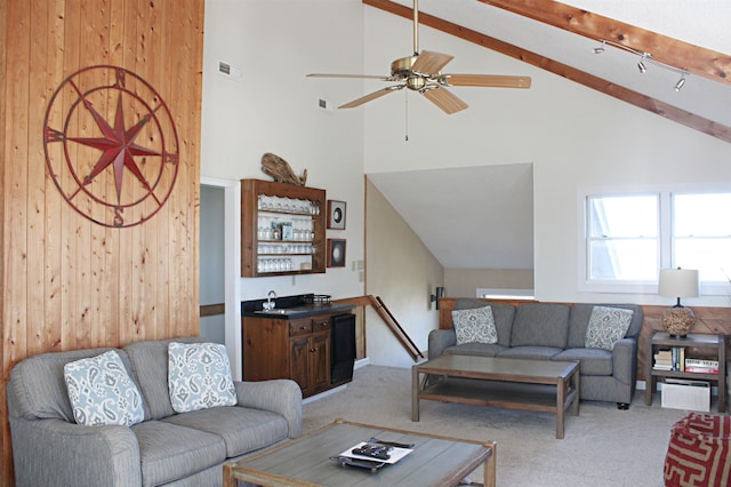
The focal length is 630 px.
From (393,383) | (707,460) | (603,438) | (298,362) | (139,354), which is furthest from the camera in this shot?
(393,383)

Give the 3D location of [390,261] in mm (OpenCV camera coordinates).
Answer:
(348, 251, 8945)

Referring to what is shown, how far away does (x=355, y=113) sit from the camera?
815 cm

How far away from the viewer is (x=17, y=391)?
3477 millimetres

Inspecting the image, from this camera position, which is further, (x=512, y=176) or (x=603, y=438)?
(x=512, y=176)

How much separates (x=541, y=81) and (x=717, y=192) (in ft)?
7.25

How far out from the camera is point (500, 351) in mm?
6465

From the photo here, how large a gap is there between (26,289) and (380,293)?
5461 mm

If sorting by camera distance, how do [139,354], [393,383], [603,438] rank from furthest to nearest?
[393,383]
[603,438]
[139,354]

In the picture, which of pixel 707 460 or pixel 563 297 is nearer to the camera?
pixel 707 460

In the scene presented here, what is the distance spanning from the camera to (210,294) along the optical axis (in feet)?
24.0

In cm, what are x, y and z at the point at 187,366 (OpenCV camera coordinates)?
(-117, 81, 415)

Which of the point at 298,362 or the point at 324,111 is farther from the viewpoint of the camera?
the point at 324,111

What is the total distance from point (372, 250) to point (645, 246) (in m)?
3.38

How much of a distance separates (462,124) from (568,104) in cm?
126

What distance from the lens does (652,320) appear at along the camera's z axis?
6621 mm

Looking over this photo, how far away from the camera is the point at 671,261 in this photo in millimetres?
6691

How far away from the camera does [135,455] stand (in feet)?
10.2

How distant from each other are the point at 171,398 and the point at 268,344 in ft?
6.27

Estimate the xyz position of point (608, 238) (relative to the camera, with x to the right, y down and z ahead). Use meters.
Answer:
(2.68, -0.06, 6.98)

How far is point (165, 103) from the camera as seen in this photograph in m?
4.63

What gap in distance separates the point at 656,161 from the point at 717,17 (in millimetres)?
3576

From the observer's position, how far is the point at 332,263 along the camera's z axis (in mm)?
7578
